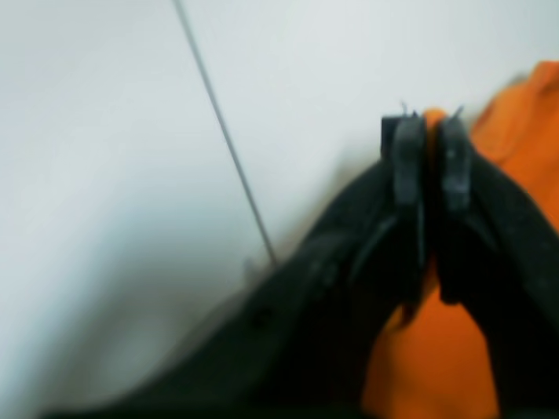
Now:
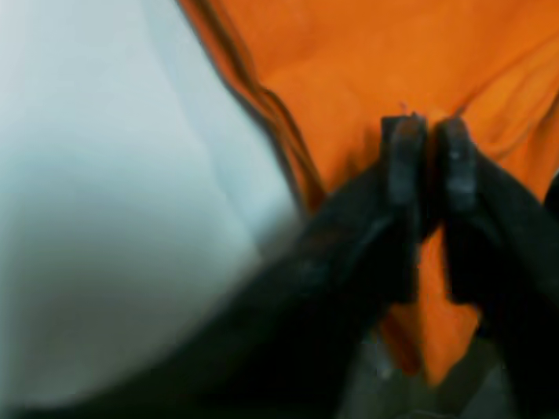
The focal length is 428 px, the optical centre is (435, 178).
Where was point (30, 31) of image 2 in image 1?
out of view
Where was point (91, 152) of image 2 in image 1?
out of view
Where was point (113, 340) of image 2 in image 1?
out of view
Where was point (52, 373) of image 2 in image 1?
out of view
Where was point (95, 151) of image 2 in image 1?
out of view
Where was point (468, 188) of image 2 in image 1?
on the gripper
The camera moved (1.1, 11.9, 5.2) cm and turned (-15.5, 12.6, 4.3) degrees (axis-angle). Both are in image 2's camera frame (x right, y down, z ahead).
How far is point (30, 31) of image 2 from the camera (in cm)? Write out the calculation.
Same point in image 1: out of view, so can't triangulate
Depth by eye ≈ 10.3 cm
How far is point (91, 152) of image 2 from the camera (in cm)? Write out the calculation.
Same point in image 1: out of view, so can't triangulate
Depth by eye ≈ 11.3 cm
